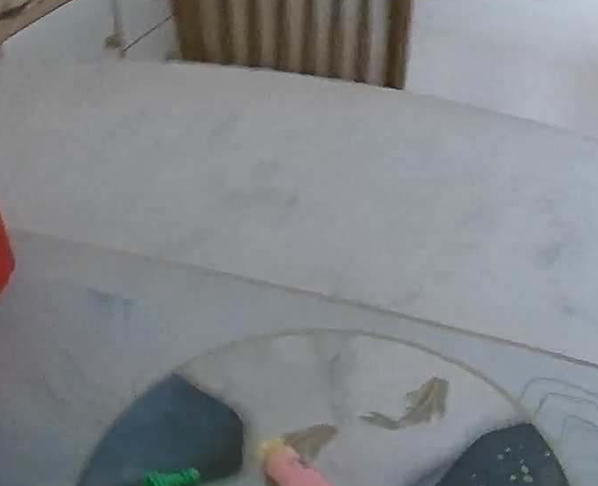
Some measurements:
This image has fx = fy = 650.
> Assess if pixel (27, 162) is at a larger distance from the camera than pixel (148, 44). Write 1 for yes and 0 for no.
0
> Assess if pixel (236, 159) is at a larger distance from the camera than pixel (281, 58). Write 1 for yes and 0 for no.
0
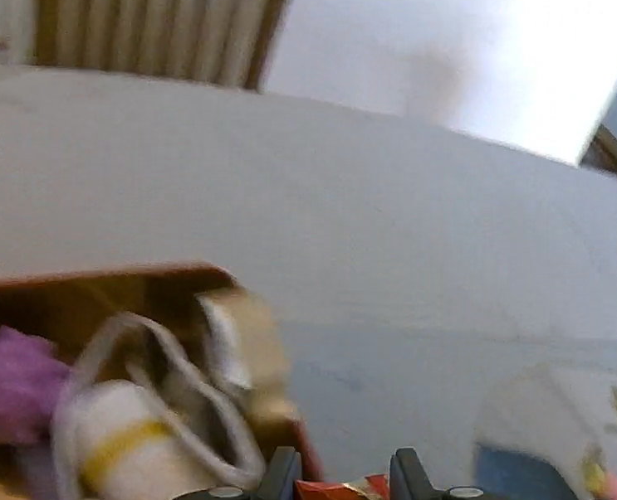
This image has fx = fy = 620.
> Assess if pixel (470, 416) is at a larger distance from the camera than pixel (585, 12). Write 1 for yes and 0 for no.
0
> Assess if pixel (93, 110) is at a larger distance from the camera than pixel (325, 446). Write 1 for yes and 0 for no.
1
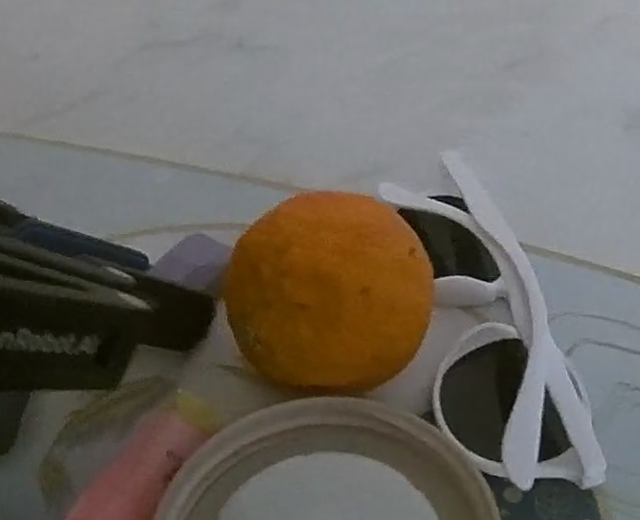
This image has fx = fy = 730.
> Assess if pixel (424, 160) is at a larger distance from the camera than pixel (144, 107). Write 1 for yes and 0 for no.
0
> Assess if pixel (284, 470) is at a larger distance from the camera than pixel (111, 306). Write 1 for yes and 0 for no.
1
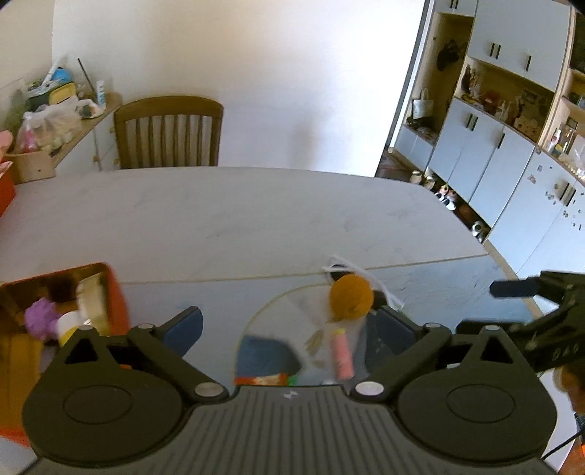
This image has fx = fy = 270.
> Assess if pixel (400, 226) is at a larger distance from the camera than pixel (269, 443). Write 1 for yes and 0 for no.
1
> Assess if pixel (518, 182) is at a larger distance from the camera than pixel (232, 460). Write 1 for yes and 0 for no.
1
